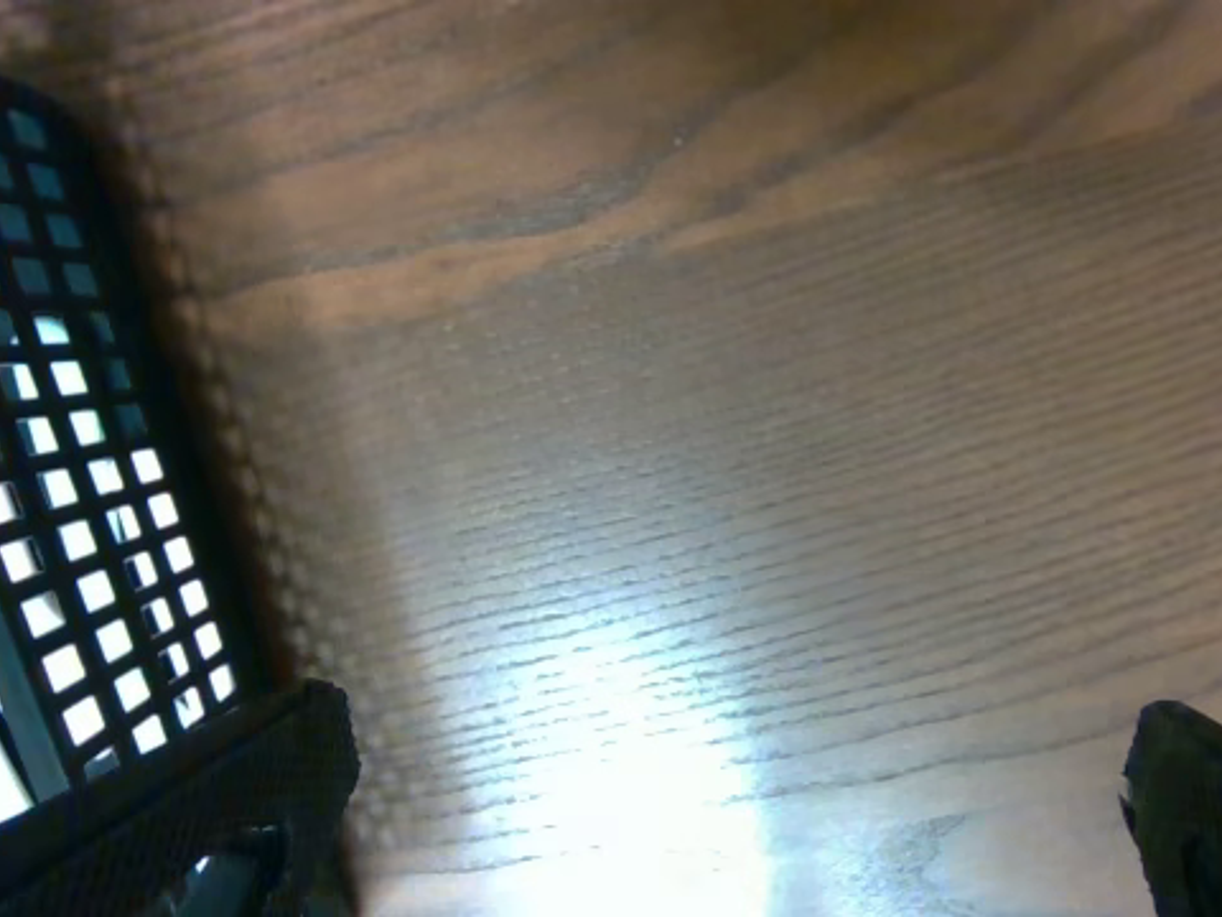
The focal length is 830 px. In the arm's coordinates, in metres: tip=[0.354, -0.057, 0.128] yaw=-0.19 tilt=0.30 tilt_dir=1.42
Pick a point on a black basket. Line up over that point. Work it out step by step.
Black basket: pixel (75, 533)
Where the gripper would land: (742, 513)
Gap right in the picture: about -0.151 m
Gap up in the picture: about 0.005 m, ignoring height (the point only appears below the landing spot because of the viewpoint)
Picture right, in the arm's axes = (cos(yaw), sin(yaw)) = (cos(-0.19), sin(-0.19)) = (0.982, -0.189)
Picture up, in the arm's axes = (-sin(yaw), cos(yaw)) = (0.189, 0.982)
Move = gap right * picture right + gap up * picture up = -0.151 * (0.982, -0.189) + 0.005 * (0.189, 0.982) = (-0.147, 0.033) m
Target = tip + move = (0.354, -0.057) + (-0.147, 0.033) = (0.207, -0.024) m
Length of the move = sqrt((-0.147)^2 + 0.033^2) = 0.151 m
Lined up already (within 0.02 m)? 0.151 >= 0.02, so no
